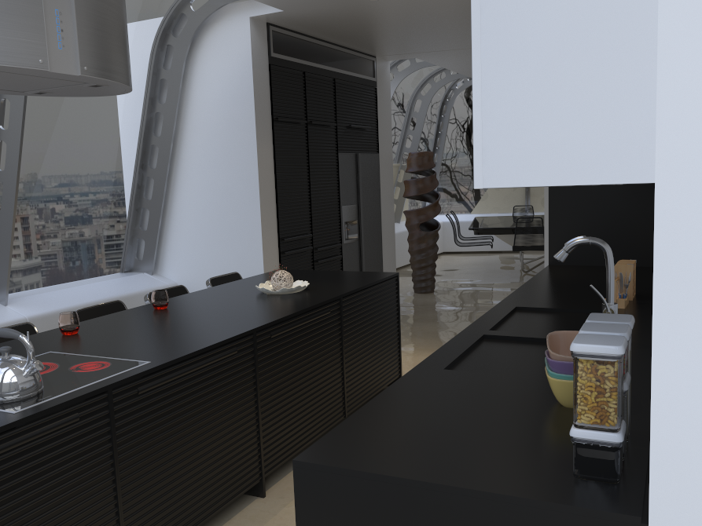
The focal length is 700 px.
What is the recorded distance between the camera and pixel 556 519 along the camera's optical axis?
148cm

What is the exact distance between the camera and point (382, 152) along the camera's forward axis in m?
8.24

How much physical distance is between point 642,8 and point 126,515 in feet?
7.67

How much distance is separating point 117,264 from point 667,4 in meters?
5.95

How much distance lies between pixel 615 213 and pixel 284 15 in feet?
10.1

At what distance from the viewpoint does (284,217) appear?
20.8 feet

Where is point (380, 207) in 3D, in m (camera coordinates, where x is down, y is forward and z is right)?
(-0.65, 8.17, 0.34)

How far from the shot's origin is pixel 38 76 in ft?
7.80

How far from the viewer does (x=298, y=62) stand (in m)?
6.47

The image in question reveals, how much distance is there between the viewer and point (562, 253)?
112 inches

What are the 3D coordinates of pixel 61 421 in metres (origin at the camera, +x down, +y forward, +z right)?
(0.52, 2.27, -0.95)

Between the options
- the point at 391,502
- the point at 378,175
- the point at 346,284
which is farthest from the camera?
the point at 378,175

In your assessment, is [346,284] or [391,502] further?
[346,284]

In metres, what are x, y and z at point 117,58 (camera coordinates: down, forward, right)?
(-0.77, 2.60, -0.87)

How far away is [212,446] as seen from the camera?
9.99 ft

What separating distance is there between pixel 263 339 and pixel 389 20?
3797 millimetres

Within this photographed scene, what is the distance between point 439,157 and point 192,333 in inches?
411

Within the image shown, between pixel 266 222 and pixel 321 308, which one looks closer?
pixel 321 308

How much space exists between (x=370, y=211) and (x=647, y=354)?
216 inches

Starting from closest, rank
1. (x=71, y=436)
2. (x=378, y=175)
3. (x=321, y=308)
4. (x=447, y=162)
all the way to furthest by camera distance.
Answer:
(x=71, y=436) → (x=321, y=308) → (x=378, y=175) → (x=447, y=162)

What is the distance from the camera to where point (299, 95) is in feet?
21.4

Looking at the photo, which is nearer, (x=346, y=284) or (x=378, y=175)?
(x=346, y=284)

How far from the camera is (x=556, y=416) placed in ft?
6.52
